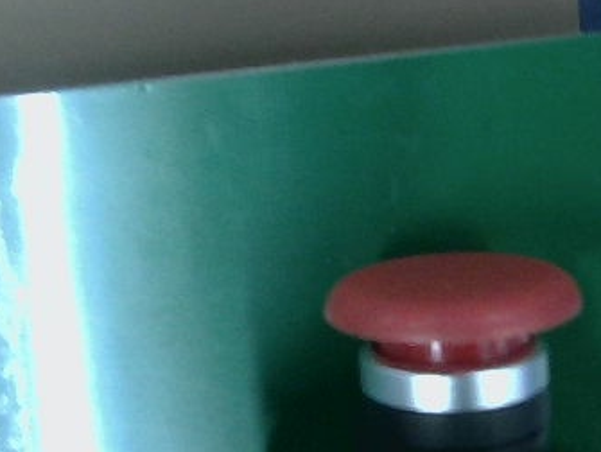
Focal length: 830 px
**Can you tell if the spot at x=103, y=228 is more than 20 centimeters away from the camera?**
No

